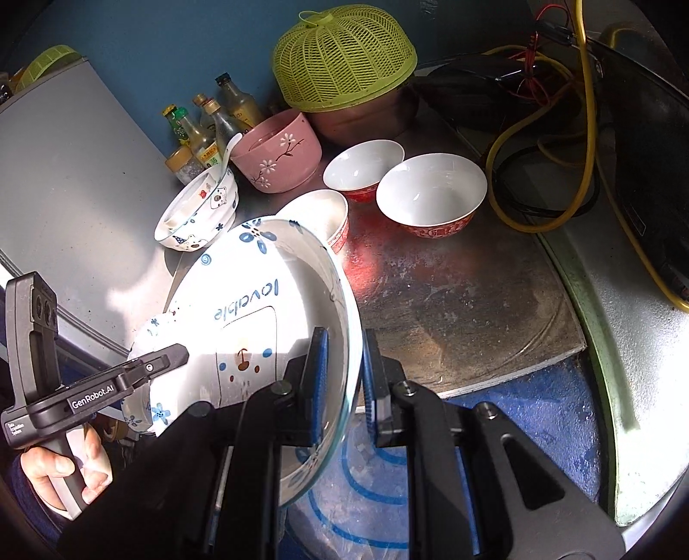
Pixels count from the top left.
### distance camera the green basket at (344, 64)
around 10.8 inches

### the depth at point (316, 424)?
around 2.7 inches

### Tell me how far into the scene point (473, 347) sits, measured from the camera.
around 7.5 inches

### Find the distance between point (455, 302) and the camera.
around 8.6 inches

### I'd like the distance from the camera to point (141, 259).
around 17.7 inches

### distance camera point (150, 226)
around 19.1 inches

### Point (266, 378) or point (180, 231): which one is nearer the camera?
point (266, 378)

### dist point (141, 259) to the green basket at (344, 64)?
around 20.9 inches

